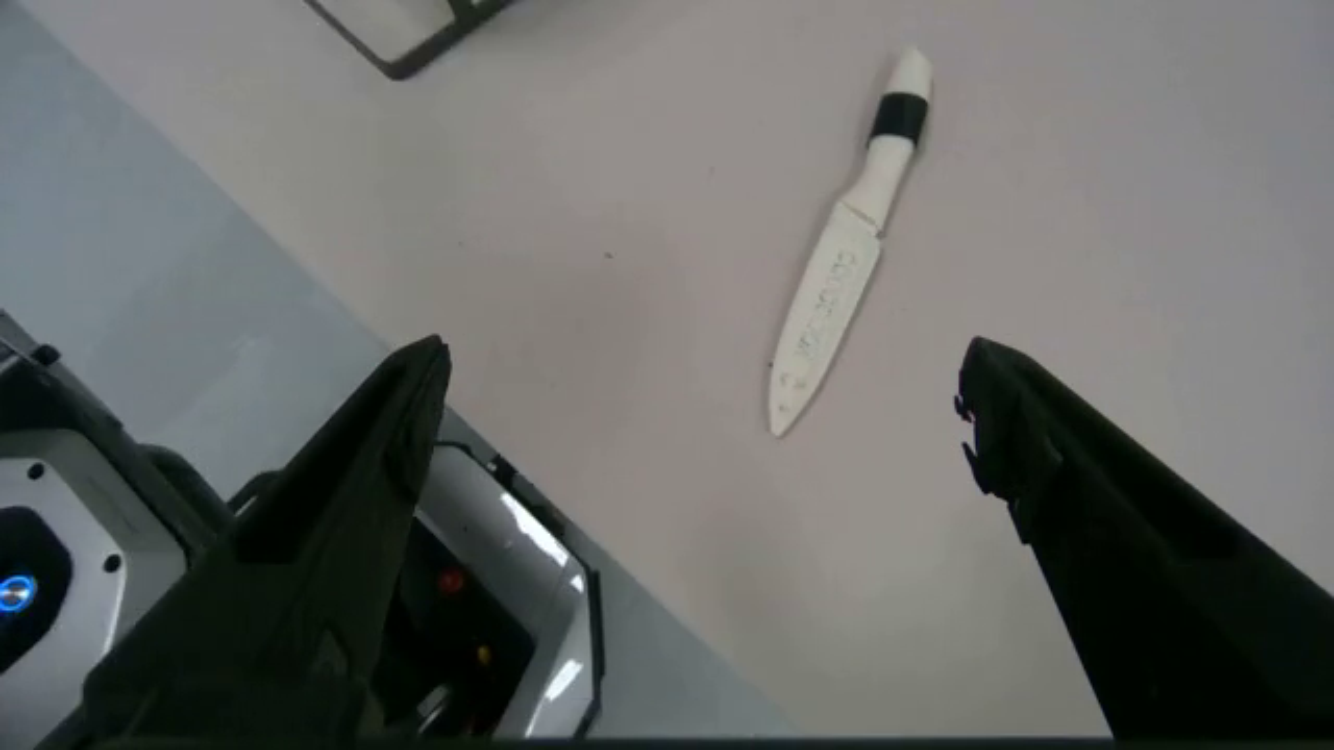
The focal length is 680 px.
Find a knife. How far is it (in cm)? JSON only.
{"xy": [845, 257], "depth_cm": 29.4}
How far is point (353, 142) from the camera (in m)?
0.33
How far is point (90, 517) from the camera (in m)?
0.29
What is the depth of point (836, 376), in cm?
28.4
